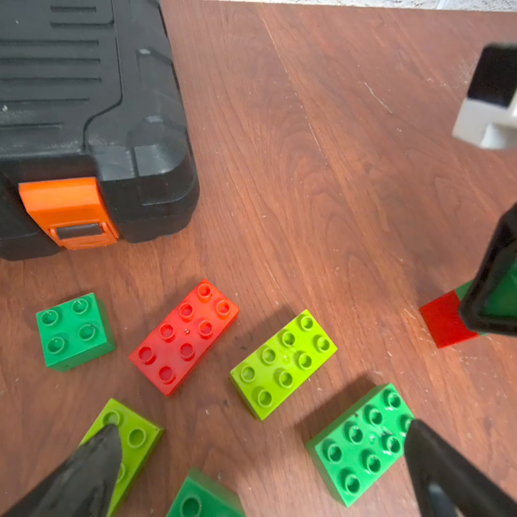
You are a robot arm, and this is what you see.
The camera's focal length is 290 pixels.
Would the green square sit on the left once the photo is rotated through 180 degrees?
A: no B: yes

A

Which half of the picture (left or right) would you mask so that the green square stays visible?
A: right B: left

A

